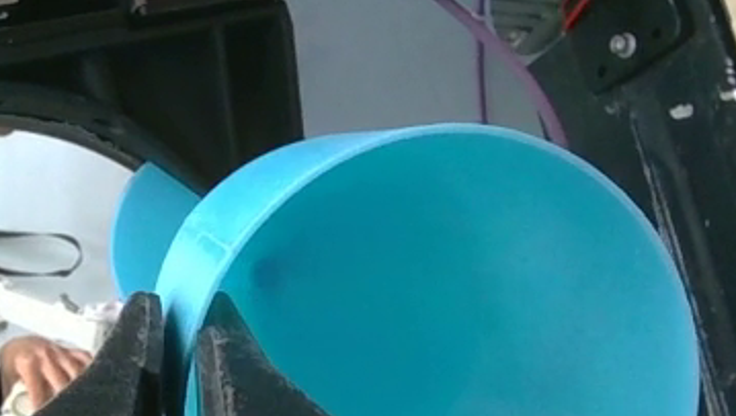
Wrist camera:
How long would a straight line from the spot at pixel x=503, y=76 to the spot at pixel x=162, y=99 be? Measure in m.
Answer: 0.392 m
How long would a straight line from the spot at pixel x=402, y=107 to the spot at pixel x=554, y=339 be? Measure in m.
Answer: 0.587 m
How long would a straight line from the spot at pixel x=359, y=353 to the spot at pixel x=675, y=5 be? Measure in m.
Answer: 0.382 m
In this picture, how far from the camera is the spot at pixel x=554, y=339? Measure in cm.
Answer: 16.2 cm
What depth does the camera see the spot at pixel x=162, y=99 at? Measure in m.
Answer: 0.264 m
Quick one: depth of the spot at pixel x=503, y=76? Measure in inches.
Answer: 24.5 in
